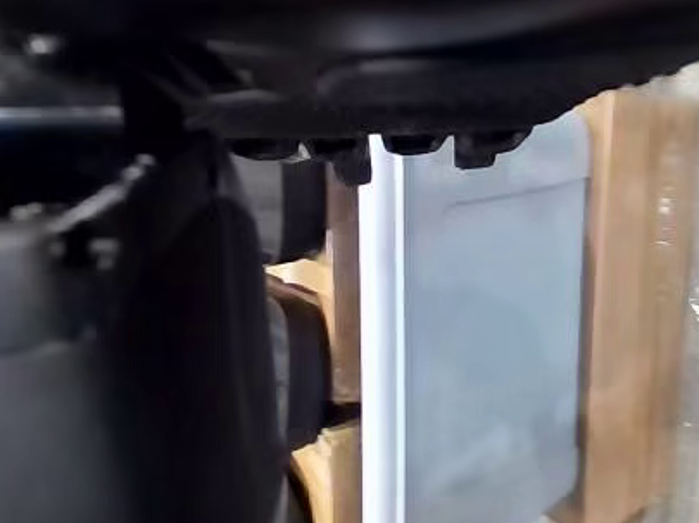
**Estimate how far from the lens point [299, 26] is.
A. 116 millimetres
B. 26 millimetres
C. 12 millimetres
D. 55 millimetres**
D.

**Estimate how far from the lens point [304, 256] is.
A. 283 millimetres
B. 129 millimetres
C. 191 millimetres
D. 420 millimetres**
D.

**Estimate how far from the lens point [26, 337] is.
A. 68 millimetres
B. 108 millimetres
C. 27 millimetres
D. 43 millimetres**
D.

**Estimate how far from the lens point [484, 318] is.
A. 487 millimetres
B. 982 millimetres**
A.

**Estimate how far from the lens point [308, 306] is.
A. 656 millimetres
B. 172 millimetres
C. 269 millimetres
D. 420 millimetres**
D.

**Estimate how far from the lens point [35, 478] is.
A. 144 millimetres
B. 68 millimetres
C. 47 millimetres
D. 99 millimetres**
C.

